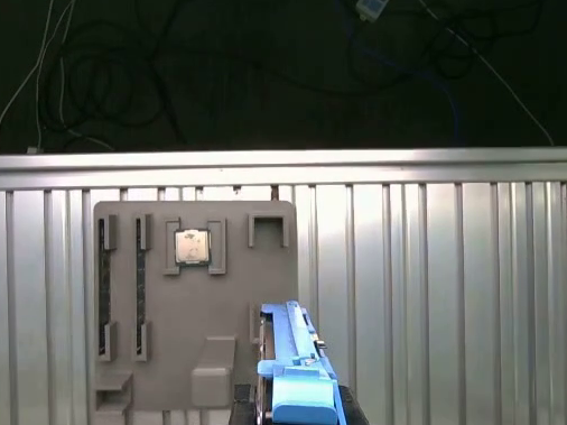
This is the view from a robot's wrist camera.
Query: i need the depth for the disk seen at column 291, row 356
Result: That's 6.4 in.
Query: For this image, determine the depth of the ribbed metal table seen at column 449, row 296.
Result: The depth is 19.0 in.
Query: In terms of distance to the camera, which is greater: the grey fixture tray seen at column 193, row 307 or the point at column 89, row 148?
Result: The point at column 89, row 148 sits farther back.
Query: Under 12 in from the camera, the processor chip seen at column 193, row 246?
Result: Nope.
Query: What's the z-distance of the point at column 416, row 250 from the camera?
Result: It's roughly 19.0 in from the lens.
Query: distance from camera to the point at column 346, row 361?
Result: Looks like 18.5 in.
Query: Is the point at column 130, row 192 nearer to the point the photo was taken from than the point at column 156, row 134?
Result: Yep.
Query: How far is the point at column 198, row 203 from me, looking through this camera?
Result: It's about 18.1 in away.
